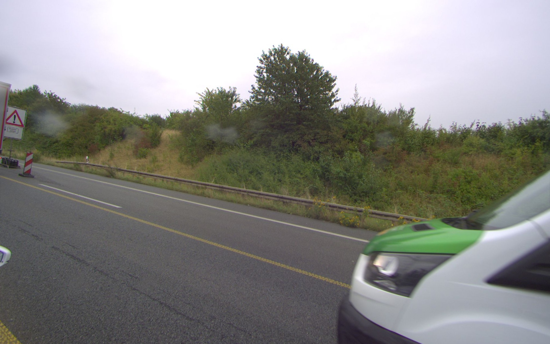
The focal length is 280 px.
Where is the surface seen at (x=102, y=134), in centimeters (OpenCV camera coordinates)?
(-2167, -540, 3519)

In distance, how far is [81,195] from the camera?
407 inches

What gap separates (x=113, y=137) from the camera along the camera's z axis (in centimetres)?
3638

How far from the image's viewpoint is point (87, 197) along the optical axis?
9.93 metres

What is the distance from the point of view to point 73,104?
156 ft

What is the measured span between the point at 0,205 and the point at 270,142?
1747 cm

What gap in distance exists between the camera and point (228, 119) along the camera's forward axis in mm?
28999

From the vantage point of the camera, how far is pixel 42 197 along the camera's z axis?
8.65m

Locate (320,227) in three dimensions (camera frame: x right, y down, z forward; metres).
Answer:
(1.57, 1.65, 10.08)

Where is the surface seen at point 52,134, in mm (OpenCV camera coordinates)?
(-30353, -5882, 38325)

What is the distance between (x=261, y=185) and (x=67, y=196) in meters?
9.47

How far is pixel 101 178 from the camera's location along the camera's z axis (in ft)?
63.9

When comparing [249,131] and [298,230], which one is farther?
[249,131]

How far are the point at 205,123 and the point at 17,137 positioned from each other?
1377 centimetres

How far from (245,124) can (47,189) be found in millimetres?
19508

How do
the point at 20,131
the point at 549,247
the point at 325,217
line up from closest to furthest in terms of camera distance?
the point at 549,247, the point at 325,217, the point at 20,131

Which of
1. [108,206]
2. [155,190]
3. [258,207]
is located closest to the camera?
[108,206]

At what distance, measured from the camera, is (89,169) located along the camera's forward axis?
23.7 meters

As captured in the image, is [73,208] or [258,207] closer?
[73,208]

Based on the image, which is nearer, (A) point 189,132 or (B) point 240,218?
(B) point 240,218

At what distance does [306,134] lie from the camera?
2095 cm

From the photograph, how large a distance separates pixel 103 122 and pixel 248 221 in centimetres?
3633

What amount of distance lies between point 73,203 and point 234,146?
15434 mm
